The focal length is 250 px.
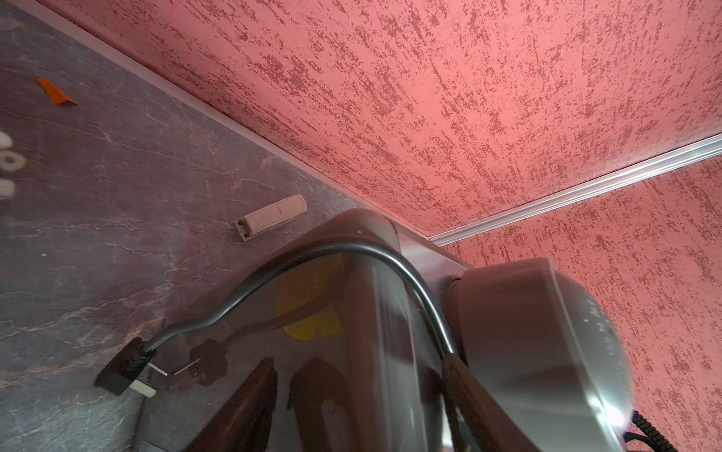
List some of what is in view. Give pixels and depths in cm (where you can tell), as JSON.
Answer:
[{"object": "beige stapler", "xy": [271, 217], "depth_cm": 35.0}, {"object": "black cord", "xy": [352, 245]}, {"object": "cap", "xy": [548, 353], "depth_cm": 8.8}]

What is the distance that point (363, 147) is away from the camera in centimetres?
50.1

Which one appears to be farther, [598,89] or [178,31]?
[598,89]

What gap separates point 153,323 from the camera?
24.8 cm

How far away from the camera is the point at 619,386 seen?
0.296 ft

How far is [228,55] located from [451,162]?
1.483ft

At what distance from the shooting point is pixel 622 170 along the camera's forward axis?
67.2cm

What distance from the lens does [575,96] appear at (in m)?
0.431

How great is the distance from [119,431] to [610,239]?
3.280 ft

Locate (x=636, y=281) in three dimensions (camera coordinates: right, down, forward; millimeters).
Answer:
(691, 134, 627)

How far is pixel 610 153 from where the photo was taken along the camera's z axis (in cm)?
59.8

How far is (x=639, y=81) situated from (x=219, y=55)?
65.0cm

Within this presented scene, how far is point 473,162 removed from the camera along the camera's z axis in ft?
1.880

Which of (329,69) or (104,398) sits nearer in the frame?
(104,398)

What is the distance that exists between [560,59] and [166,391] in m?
0.604

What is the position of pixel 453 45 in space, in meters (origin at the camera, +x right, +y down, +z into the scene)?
(0.127, -0.223, 0.338)

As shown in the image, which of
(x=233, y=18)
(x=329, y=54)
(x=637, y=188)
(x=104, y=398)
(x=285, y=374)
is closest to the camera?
(x=285, y=374)

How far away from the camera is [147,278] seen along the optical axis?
255 millimetres
